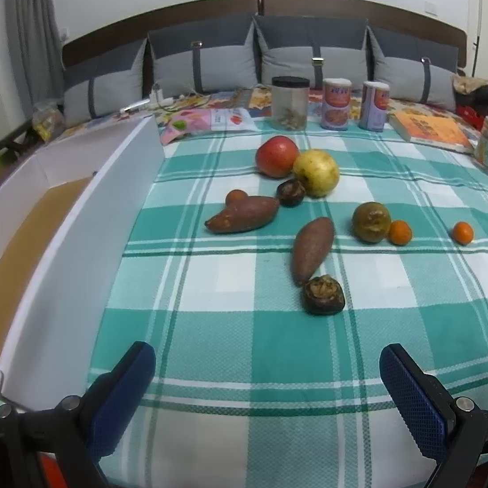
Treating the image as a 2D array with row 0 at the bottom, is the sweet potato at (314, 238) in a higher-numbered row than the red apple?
no
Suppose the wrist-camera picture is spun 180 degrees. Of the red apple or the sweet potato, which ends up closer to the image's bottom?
the red apple
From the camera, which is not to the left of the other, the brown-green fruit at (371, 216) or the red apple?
the brown-green fruit
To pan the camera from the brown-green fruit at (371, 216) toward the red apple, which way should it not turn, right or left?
right
